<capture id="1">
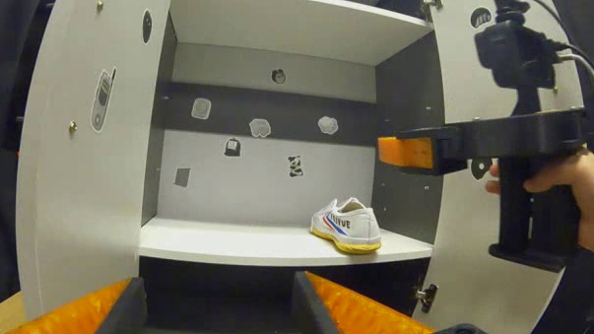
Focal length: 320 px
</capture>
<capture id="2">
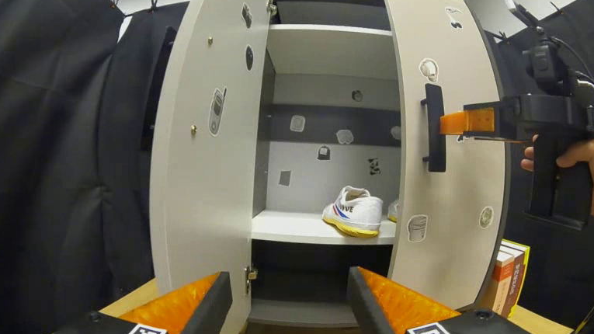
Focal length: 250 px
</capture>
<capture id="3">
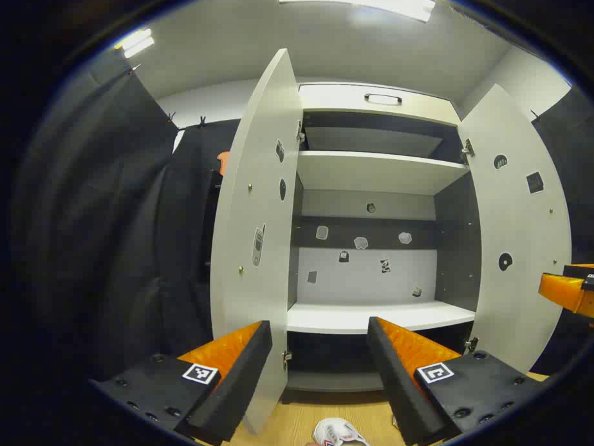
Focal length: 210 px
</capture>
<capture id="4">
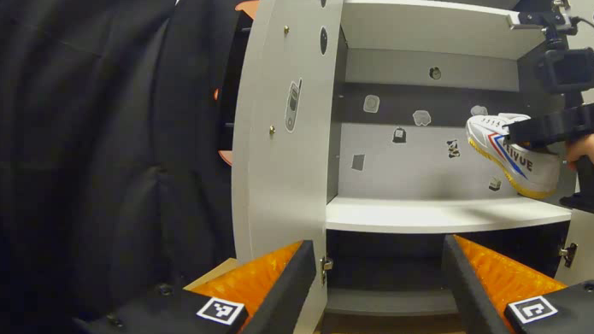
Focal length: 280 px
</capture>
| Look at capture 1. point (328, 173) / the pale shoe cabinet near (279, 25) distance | 0.408 m. |
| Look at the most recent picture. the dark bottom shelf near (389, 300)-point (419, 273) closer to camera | The dark bottom shelf near (389, 300). |
